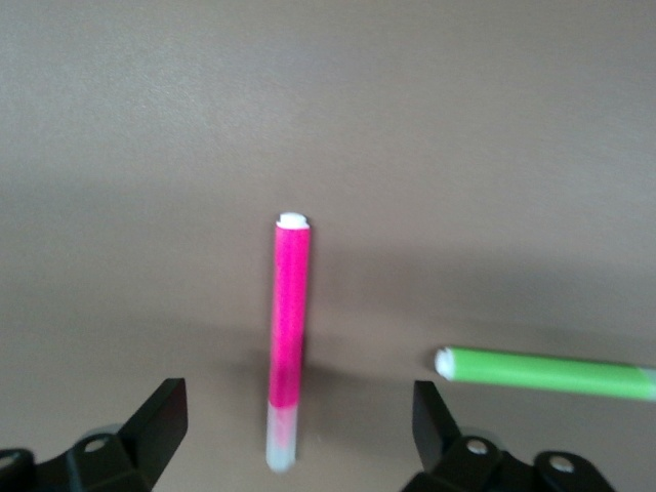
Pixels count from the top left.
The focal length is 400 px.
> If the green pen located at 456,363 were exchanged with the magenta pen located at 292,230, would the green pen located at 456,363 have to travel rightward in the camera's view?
no
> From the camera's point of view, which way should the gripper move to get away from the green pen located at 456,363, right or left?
left
